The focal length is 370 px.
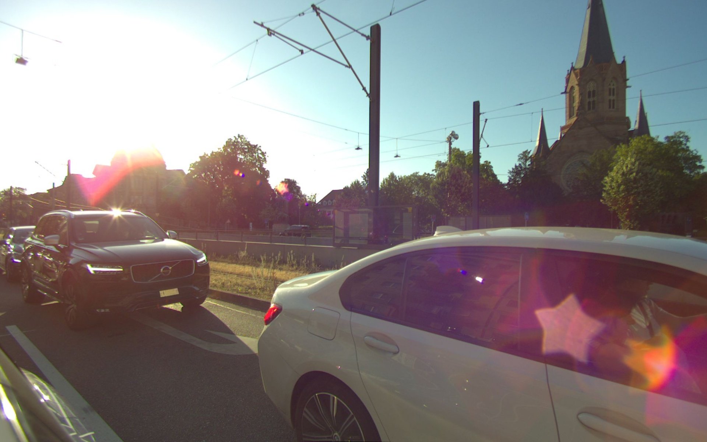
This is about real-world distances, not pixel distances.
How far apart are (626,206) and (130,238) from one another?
102 ft

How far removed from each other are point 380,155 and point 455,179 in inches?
1029

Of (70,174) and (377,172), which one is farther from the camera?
(70,174)

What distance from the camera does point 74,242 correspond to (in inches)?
228

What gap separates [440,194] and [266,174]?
164 feet

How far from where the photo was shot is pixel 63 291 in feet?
17.3

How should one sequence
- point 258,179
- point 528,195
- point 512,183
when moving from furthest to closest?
point 258,179 → point 512,183 → point 528,195

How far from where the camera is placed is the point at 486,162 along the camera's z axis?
2914 inches

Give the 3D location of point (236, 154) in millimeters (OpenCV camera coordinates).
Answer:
(-21321, -12127, 70574)

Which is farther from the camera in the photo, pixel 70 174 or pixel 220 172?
pixel 220 172

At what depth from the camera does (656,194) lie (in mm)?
25412

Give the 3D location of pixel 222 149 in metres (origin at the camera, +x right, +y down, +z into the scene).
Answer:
(-25.49, -13.90, 74.63)

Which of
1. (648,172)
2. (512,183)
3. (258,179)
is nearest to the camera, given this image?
(648,172)

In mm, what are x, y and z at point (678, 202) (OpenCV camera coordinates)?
(43991, -2281, 48882)

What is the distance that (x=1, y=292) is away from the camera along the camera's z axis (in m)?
8.29

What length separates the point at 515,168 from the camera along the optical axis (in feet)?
222

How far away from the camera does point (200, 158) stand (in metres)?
77.8

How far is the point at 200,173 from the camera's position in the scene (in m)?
77.2

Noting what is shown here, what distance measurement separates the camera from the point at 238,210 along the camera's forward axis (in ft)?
250

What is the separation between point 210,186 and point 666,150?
7488cm

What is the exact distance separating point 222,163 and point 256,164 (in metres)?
6.63

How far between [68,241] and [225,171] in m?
72.6

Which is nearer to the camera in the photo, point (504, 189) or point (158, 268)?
point (158, 268)
